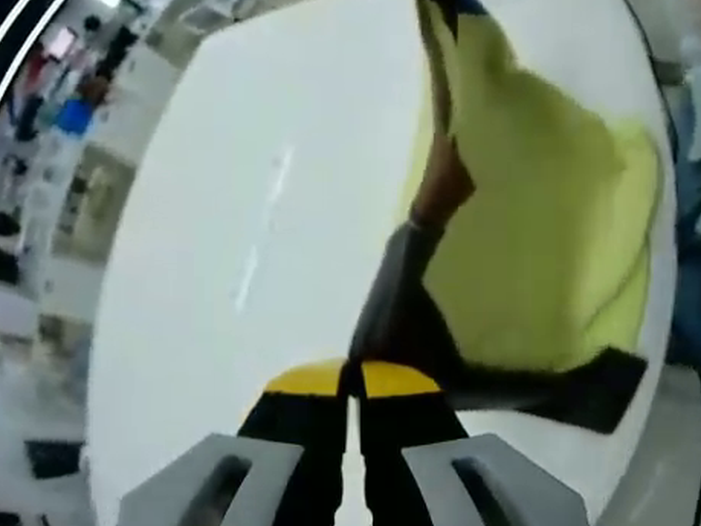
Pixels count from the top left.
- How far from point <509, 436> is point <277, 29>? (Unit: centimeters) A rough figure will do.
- 90 cm
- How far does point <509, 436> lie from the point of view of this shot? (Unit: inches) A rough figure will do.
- 11 in
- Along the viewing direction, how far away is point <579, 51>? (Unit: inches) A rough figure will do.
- 12 in
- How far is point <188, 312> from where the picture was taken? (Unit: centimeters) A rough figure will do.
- 54 cm
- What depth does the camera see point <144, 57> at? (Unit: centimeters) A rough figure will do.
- 154 cm
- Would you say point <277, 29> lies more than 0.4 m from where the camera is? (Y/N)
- Y
